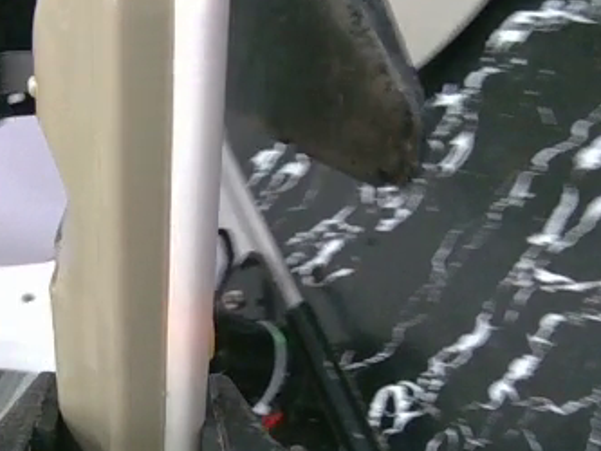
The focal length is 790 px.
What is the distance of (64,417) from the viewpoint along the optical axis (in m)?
0.113

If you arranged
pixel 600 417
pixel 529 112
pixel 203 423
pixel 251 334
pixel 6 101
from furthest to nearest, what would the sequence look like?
pixel 251 334 > pixel 529 112 > pixel 600 417 > pixel 6 101 > pixel 203 423

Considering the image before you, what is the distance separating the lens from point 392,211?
504mm

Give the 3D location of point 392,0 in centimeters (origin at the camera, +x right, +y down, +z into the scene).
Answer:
(4.9, -12.6, 47.0)

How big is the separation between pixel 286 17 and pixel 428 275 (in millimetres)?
326

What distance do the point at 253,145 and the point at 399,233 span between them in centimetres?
20.5

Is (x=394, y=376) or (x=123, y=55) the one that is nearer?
(x=123, y=55)

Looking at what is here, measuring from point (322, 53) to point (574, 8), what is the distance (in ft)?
1.138

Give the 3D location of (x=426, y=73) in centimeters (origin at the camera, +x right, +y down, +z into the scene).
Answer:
(7.7, -9.5, 52.5)

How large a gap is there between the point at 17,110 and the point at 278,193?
436 mm

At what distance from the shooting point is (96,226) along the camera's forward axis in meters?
0.092

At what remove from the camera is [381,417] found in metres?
0.451

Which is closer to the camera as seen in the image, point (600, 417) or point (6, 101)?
point (6, 101)

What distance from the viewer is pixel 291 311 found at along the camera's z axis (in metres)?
0.540

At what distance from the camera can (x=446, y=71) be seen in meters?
0.511

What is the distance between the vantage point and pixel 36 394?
0.398 ft

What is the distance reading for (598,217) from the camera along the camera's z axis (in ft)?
1.307

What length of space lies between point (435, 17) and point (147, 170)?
42.1cm

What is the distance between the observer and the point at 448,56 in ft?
1.689

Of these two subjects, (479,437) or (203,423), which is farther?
(479,437)

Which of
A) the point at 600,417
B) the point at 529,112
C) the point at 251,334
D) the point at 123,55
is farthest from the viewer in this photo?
the point at 251,334

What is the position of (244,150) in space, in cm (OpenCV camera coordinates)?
(-4.9, -6.2, 66.5)

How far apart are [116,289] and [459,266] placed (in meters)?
0.373
